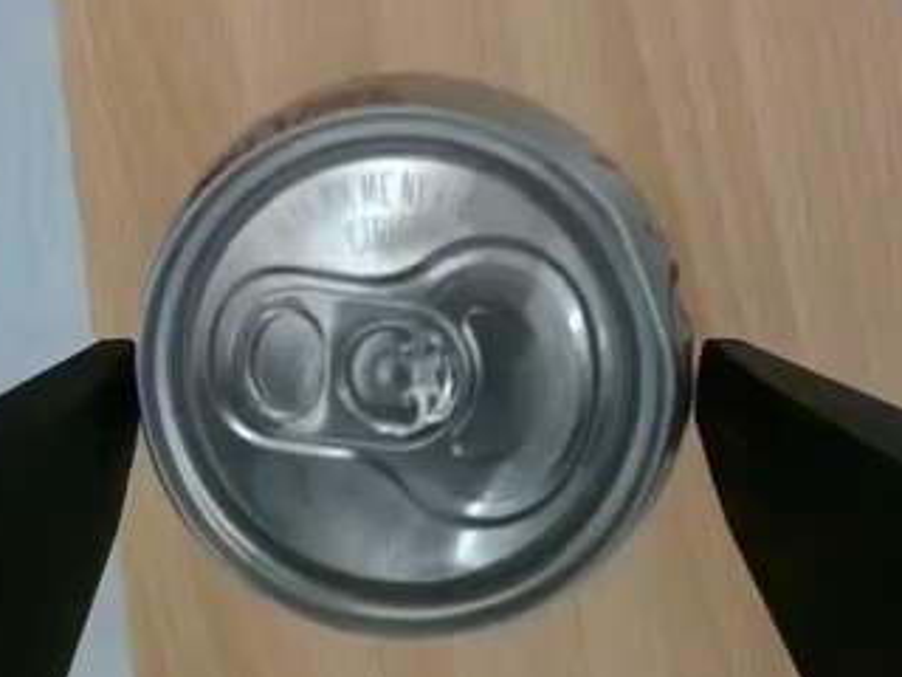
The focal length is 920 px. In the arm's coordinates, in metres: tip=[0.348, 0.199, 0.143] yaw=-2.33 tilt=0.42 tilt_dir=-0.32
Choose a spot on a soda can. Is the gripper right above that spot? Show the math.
Soda can: pixel (410, 356)
Spot straight below the gripper: (410, 377)
Error right in the image ≈ 0.002 m
Error up in the image ≈ 0.005 m
Image right, in the arm's axes = (cos(yaw), sin(yaw)) = (cos(-2.33), sin(-2.33)) = (-0.688, -0.725)
Image up, in the arm's axes = (-sin(yaw), cos(yaw)) = (0.725, -0.688)
Move = error right × image right + error up × image up = 0.002 × (-0.688, -0.725) + 0.005 × (0.725, -0.688) = (0.002, -0.005) m
Goal = tip + move = (0.348, 0.199) + (0.002, -0.005) = (0.350, 0.194) m
Distance to move = √(0.002² + (-0.005)²) = 0.005 m
Lined up (within 0.02 m)? 0.005 < 0.02, so yes
